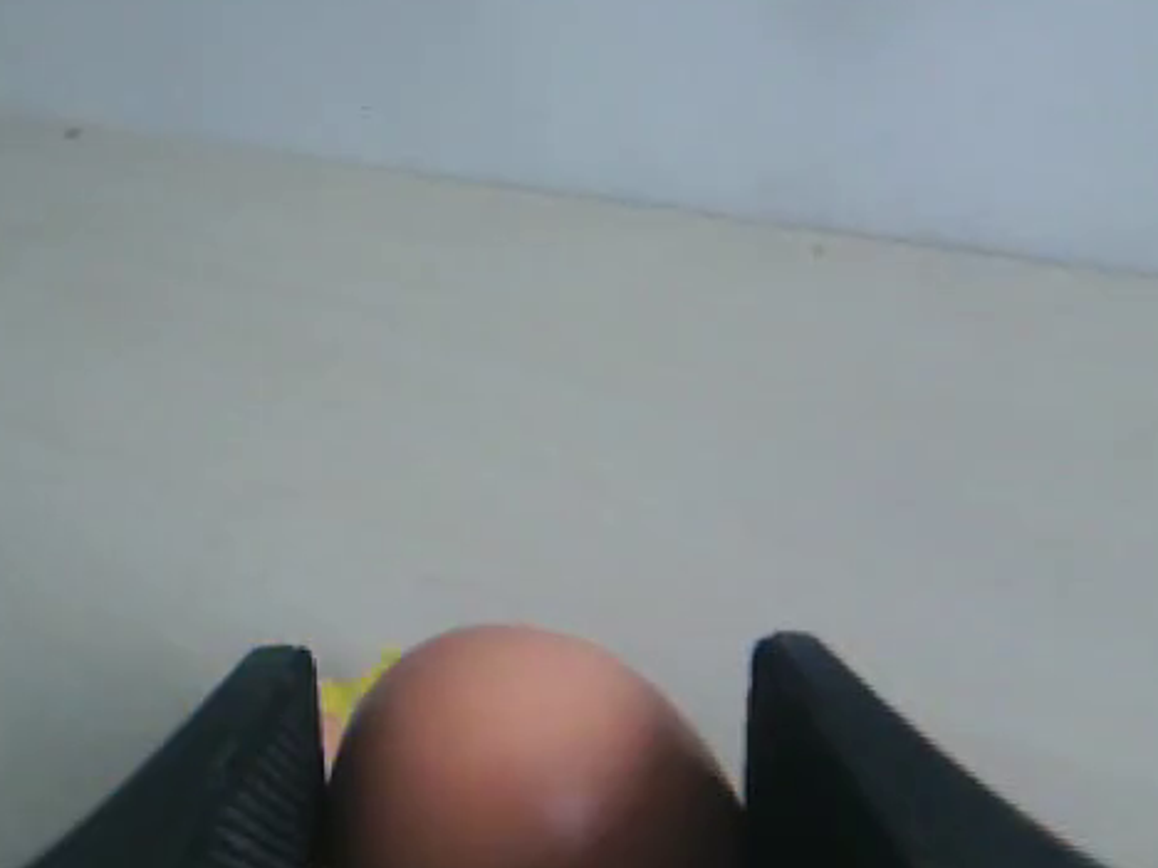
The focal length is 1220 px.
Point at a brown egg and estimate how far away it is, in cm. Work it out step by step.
Location: (538, 834)
Edge pixels: (330, 829), (741, 829)
Span in pixels = 741 - 330 = 411 px
Real span ≈ 3.7 cm
Depth = focal length · real span / span in pixels = 1220 · 3.7 / 411 = 11.0 cm
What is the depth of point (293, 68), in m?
0.585
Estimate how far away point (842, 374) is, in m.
0.413
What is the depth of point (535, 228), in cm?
52.1
